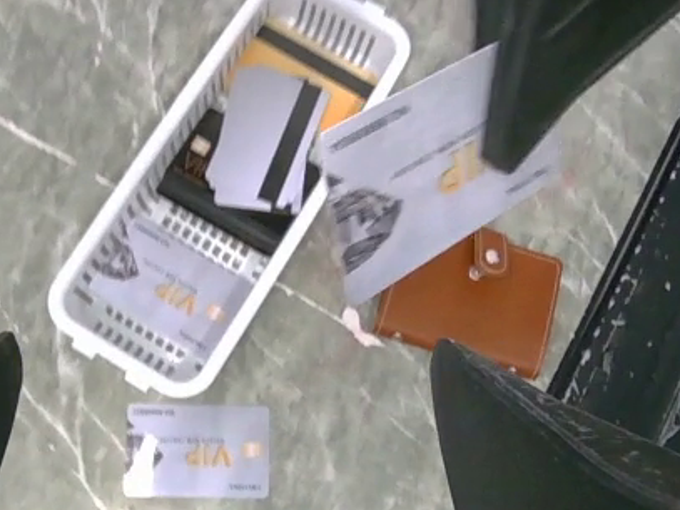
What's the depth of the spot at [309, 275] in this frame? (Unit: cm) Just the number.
46.2

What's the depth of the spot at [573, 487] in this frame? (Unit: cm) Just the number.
8.7

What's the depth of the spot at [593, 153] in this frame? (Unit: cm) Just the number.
51.5

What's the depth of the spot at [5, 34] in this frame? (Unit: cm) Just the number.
46.7

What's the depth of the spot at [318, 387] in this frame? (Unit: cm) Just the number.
44.5

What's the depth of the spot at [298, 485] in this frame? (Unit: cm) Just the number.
42.9

